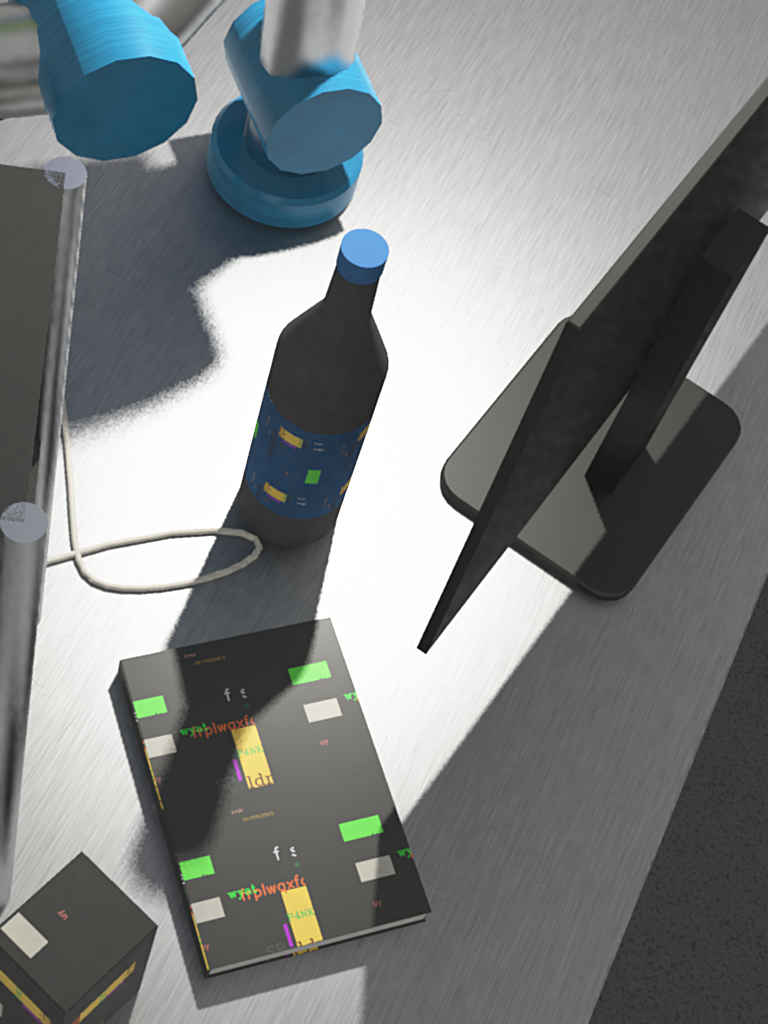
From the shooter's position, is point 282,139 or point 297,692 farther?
point 282,139

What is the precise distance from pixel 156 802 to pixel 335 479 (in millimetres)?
251

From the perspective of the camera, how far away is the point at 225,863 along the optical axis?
1.276 m

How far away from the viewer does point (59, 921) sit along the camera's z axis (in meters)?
1.128

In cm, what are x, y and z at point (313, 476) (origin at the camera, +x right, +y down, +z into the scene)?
(-4.8, -2.4, 134.7)

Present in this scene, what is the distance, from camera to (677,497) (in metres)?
1.506

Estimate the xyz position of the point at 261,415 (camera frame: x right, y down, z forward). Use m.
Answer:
(-0.083, -0.065, 1.337)

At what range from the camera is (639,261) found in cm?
101.8

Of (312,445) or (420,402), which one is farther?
(420,402)

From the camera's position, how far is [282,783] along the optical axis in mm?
1312

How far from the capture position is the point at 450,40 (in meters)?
1.722

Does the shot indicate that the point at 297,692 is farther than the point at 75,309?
No

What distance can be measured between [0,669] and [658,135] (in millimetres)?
951

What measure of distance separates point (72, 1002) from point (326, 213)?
708mm

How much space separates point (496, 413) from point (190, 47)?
0.427 metres

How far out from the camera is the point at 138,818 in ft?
4.265

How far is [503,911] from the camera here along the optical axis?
1317 millimetres
